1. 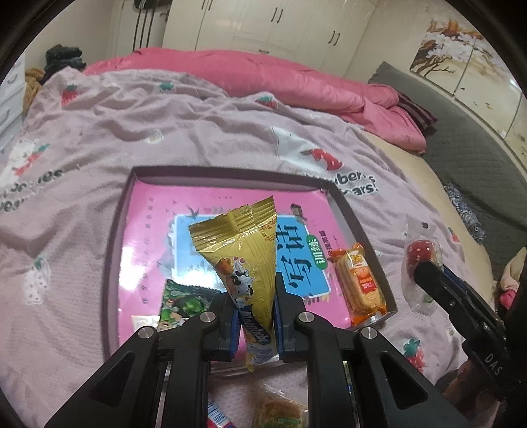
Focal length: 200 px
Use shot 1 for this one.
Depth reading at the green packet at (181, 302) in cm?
14.5 cm

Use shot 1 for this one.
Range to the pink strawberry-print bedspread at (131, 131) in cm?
26.7 cm

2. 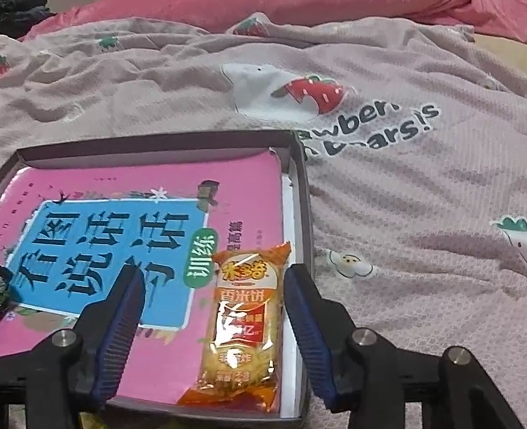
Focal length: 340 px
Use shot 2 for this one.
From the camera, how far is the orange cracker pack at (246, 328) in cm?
16.2 cm

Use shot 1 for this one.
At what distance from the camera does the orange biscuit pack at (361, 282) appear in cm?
20.6 cm

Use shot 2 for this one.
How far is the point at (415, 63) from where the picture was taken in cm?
39.3 cm

